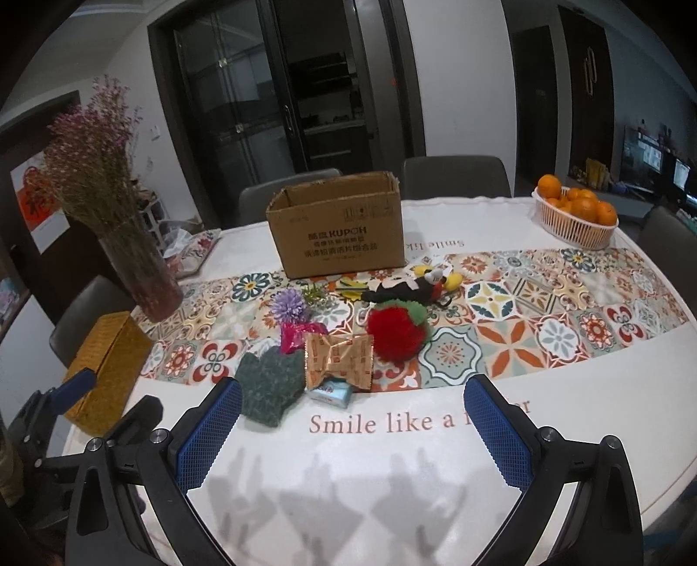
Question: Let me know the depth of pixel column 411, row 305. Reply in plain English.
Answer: About 33.8 cm from the camera.

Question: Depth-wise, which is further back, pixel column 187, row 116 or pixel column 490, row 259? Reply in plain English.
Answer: Pixel column 187, row 116, by depth.

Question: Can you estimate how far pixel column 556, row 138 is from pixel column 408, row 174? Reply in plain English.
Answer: Close to 257.7 cm.

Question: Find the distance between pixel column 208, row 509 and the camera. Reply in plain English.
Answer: 21.7 cm.

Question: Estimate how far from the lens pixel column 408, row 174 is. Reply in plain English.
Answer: 74.9 cm, roughly.

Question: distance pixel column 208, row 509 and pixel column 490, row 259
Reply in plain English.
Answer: It comes to 62.2 cm.

